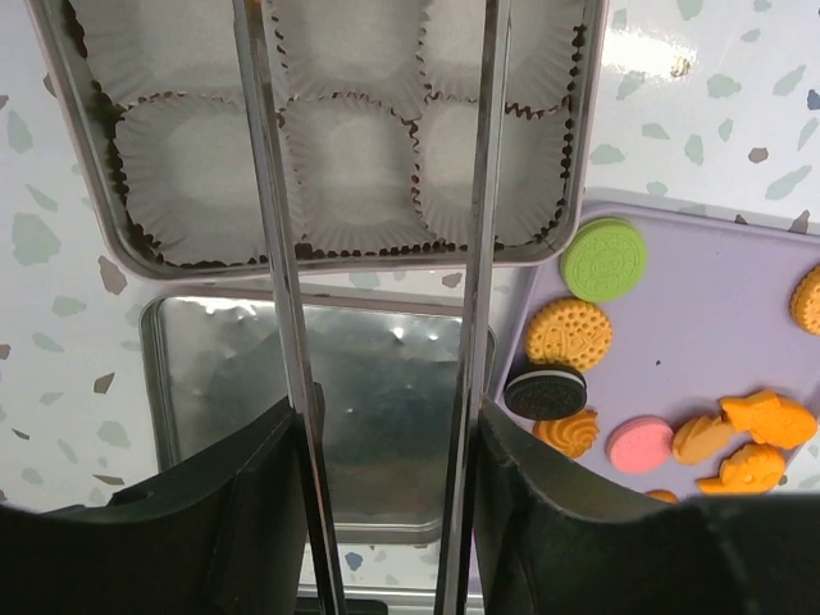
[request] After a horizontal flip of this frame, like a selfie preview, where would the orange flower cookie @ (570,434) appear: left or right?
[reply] left
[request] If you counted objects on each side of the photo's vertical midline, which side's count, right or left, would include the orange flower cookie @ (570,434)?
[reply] right
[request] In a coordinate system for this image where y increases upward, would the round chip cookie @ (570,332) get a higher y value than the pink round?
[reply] yes
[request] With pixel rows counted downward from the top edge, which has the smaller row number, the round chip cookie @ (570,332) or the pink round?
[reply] the round chip cookie
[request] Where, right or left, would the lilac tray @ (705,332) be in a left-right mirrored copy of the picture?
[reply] left
